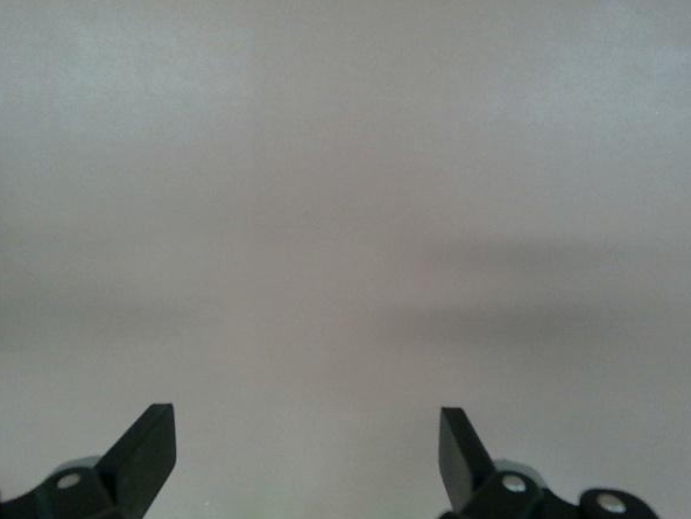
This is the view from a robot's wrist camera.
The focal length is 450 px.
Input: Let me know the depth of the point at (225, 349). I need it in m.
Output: 0.53 m.
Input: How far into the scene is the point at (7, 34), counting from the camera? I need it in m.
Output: 0.45 m.
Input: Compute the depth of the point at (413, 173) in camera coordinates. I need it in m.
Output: 0.48 m.
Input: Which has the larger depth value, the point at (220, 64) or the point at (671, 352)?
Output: The point at (671, 352).
